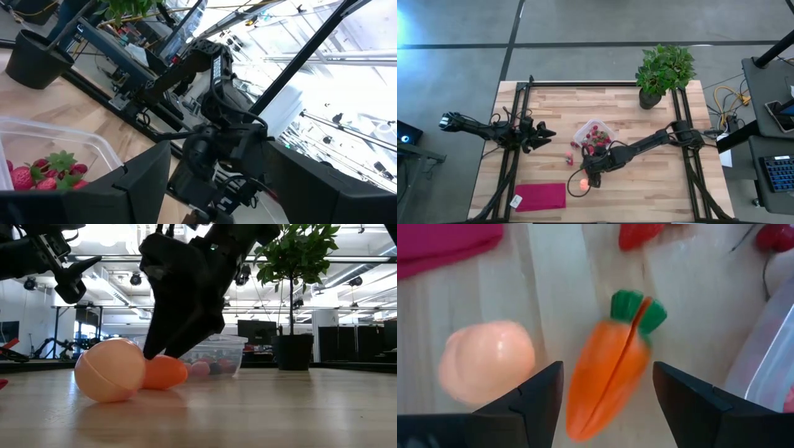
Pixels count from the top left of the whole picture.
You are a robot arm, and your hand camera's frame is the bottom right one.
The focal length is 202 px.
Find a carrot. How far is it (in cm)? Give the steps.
Pixel: (610, 370)
Edges: (581, 354), (638, 382)
Apparent size = sqrt((638 - 581)**2 + (382 - 354)**2) = 64 px
Actual size ~ 3.9 cm
Depth = focal length * actual size / apparent size = 202 * 3.9 / 64 = 12.3 cm
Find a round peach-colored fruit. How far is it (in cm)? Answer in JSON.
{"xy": [487, 360], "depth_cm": 12.7}
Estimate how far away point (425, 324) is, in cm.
16.9
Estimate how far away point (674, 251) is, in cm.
15.7
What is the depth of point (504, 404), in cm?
6.1
